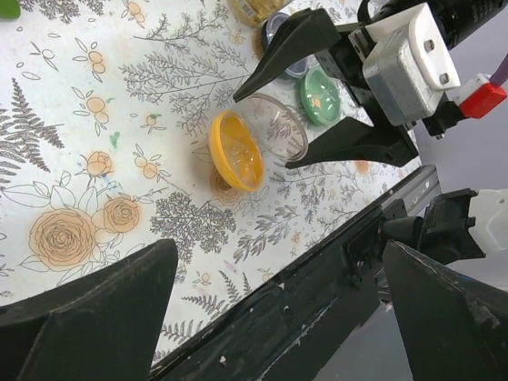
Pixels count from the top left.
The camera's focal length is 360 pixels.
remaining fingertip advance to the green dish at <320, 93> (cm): 32
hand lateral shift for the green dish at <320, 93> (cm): right by 5
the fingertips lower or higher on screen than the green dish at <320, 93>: lower
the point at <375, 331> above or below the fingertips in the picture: below
